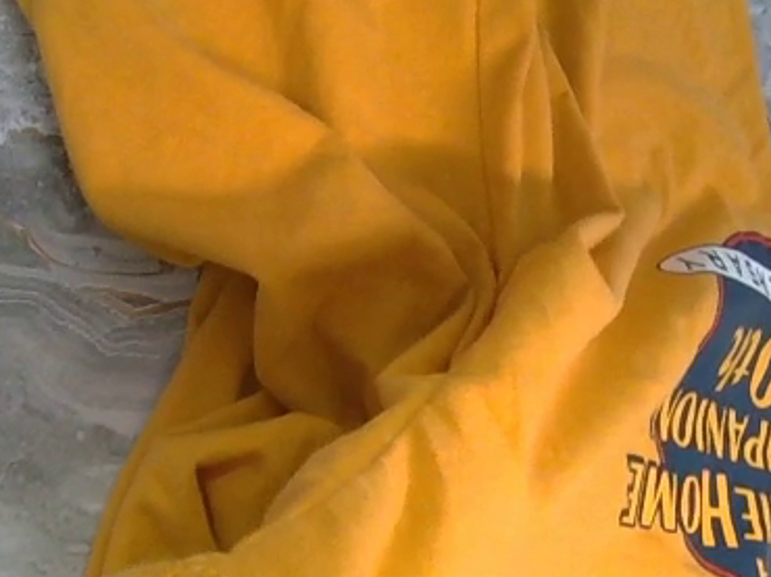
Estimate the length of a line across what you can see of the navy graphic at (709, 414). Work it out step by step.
Physical size ≈ 12.7 cm
Endpoints: (698, 560), (723, 245)
Size in pixels = sqrt((723 - 698)^2 + (560 - 245)^2) = 316 px
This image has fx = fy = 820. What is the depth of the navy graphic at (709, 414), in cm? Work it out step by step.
Distance = focal length * physical size / size in pixels = 820 * 12.7 / 316 = 33.0 cm
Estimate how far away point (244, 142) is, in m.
0.211
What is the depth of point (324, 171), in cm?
21.6
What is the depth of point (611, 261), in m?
0.264
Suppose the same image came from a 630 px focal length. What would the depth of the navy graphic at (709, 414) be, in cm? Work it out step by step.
Distance = focal length * physical size / size in pixels = 630 * 12.7 / 316 = 25.3 cm
